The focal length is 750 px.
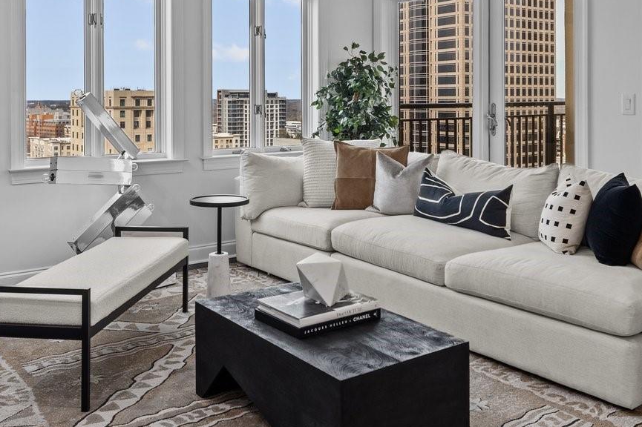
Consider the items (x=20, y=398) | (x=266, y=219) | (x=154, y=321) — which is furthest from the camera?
(x=266, y=219)

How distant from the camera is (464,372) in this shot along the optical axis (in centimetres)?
239

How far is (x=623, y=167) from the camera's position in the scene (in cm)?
428

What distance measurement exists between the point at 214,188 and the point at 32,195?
124cm

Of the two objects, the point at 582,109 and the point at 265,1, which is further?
the point at 265,1

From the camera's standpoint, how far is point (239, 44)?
17.6ft

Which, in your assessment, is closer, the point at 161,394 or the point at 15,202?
the point at 161,394

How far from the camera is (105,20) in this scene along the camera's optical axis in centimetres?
472

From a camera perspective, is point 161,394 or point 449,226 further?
point 449,226

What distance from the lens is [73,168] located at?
4212 mm

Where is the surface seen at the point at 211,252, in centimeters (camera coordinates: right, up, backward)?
(-76, -25, -534)

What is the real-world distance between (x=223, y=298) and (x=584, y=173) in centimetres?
175

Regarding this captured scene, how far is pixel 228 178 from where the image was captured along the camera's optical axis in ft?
17.5

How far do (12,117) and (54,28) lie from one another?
24.8 inches

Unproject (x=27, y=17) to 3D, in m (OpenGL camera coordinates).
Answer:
(-1.77, 1.19, -4.44)

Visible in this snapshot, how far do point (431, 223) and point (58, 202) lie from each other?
2278mm

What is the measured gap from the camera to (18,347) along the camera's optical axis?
3.49 meters

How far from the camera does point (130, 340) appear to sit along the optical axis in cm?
353

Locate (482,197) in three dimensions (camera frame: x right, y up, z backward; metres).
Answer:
(0.83, 0.09, -3.84)

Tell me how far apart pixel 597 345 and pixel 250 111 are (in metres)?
3.35

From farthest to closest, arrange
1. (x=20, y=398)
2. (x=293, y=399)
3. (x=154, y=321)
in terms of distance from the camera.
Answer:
(x=154, y=321), (x=20, y=398), (x=293, y=399)

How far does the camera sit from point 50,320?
281 cm

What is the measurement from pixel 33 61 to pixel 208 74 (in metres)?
1.14
